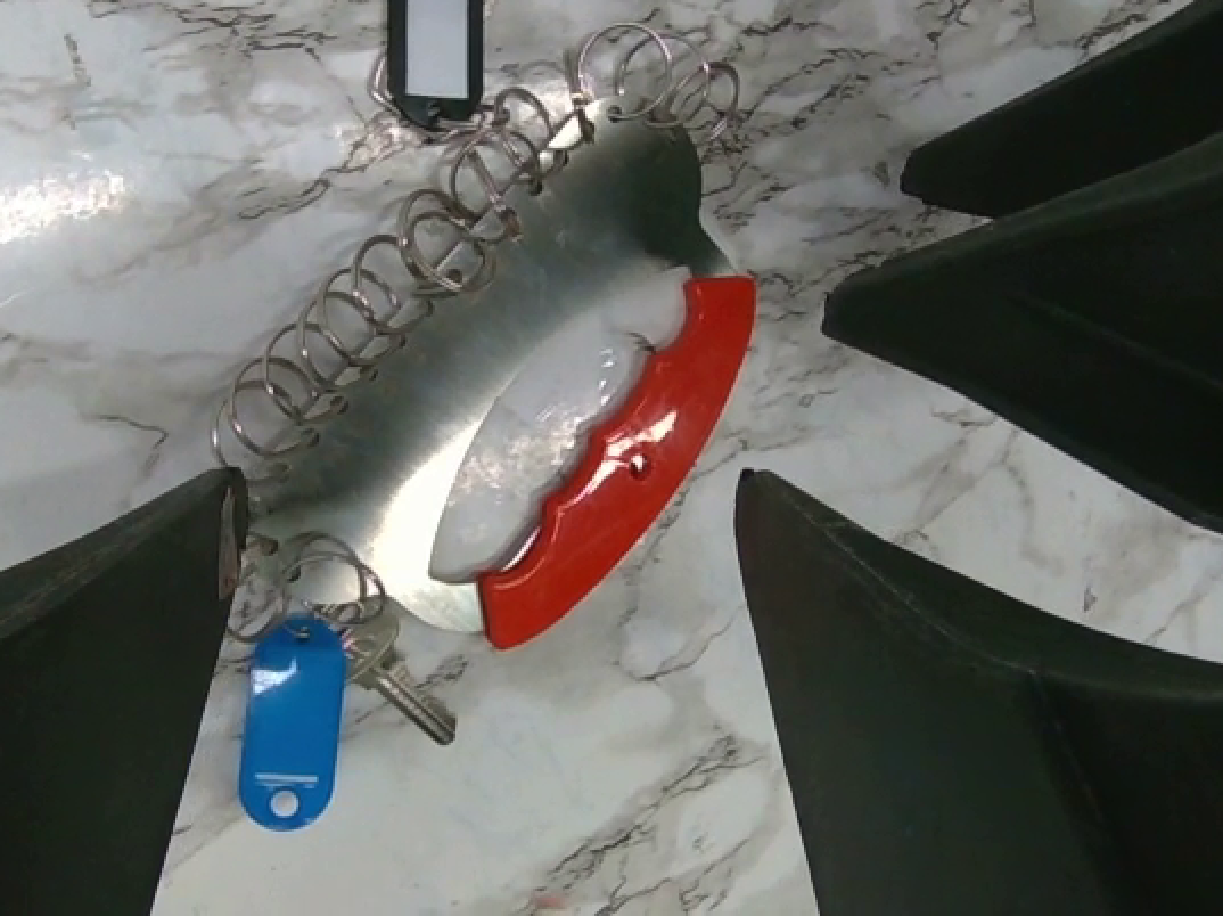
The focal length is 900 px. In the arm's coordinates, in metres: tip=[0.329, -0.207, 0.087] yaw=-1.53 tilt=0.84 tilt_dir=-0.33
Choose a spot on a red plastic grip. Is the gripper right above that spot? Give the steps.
Red plastic grip: pixel (643, 450)
Spot straight below the gripper: (388, 428)
Gap right in the image ≈ 0.067 m
Gap up in the image ≈ -0.009 m
Image right, in the arm's axes = (cos(yaw), sin(yaw)) = (cos(-1.53), sin(-1.53)) = (0.041, -0.999)
Image up, in the arm's axes = (-sin(yaw), cos(yaw)) = (0.999, 0.041)
Move = gap right × image right + gap up × image up = 0.067 × (0.041, -0.999) + (-0.009) × (0.999, 0.041) = (-0.006, -0.067) m
Target = tip + move = (0.329, -0.207) + (-0.006, -0.067) = (0.323, -0.274) m
Length of the move = √((-0.006)² + (-0.067)²) = 0.067 m
Lined up (within 0.02 m)? 0.067 ≥ 0.02, so no
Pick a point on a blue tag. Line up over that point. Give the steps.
Blue tag: pixel (299, 664)
Spot straight below the gripper: (388, 428)
Gap right in the image ≈ -0.023 m
Gap up in the image ≈ -0.054 m
Image right, in the arm's axes = (cos(yaw), sin(yaw)) = (cos(-1.53), sin(-1.53)) = (0.041, -0.999)
Image up, in the arm's axes = (-sin(yaw), cos(yaw)) = (0.999, 0.041)
Move = gap right × image right + gap up × image up = -0.023 × (0.041, -0.999) + (-0.054) × (0.999, 0.041) = (-0.055, 0.021) m
Target = tip + move = (0.329, -0.207) + (-0.055, 0.021) = (0.274, -0.186) m
Length of the move = √((-0.055)² + 0.021²) = 0.059 m
Lined up before the move (within 0.02 m)? 0.059 ≥ 0.02, so no
